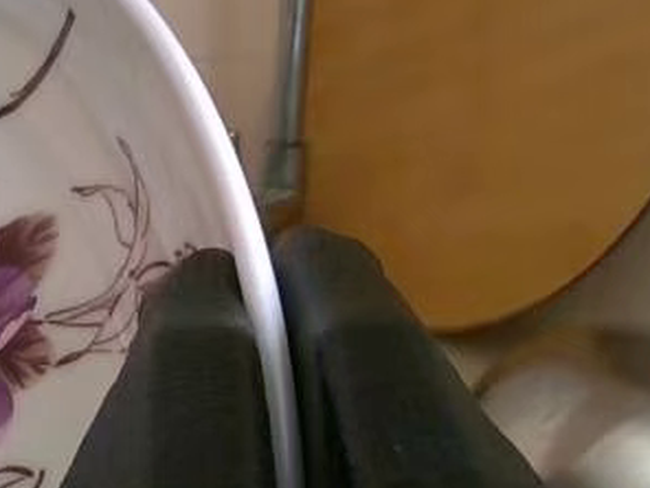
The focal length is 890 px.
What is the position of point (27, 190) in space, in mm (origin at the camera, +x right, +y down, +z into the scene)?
(-43, -8, 124)

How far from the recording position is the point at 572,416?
0.311m

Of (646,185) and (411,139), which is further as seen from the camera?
(411,139)

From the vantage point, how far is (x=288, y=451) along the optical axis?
0.243ft

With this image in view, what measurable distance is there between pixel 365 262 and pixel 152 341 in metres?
0.022

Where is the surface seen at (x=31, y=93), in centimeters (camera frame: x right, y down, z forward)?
(-4.2, -2.2, 12.4)

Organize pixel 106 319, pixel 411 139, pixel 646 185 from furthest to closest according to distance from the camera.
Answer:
pixel 411 139 > pixel 646 185 > pixel 106 319

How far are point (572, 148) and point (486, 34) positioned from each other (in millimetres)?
78

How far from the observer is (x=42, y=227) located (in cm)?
12.1

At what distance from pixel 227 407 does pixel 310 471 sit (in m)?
0.010

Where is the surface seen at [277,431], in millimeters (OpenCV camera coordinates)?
(-4, 16, 75)

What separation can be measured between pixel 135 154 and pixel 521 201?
1.015 ft

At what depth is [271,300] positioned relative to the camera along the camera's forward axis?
80 mm

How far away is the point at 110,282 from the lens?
0.375 feet

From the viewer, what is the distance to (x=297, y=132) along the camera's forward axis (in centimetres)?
49.4

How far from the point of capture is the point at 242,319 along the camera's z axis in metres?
0.076

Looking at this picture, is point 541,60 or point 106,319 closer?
point 106,319

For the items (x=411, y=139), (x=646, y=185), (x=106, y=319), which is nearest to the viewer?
(x=106, y=319)

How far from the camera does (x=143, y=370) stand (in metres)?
0.069

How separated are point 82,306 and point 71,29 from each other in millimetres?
37

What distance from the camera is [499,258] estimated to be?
1.329 feet

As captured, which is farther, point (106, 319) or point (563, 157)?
point (563, 157)
